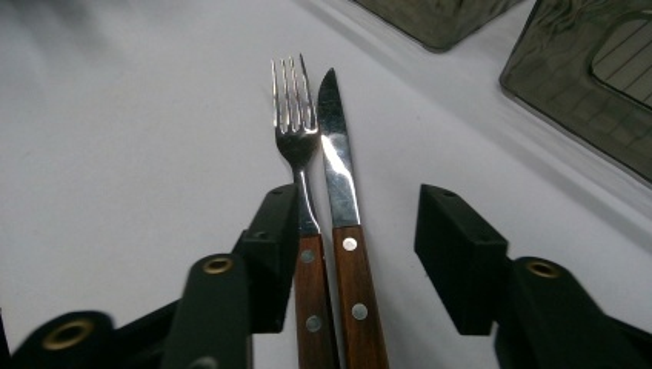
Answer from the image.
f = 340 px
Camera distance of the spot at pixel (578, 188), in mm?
It's roughly 155 millimeters from the lens.

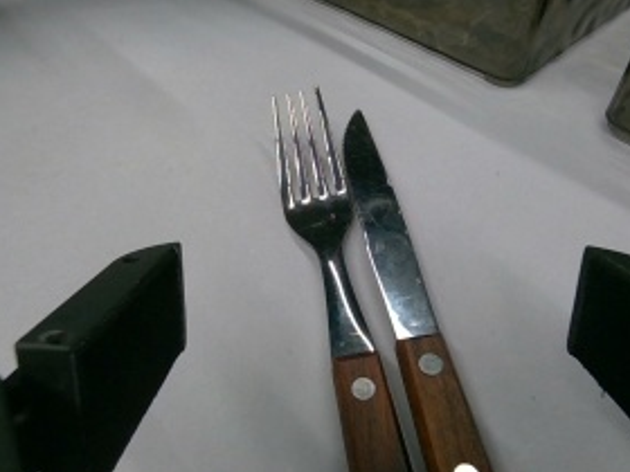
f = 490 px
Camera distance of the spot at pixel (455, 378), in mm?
It's roughly 121 millimeters from the lens.

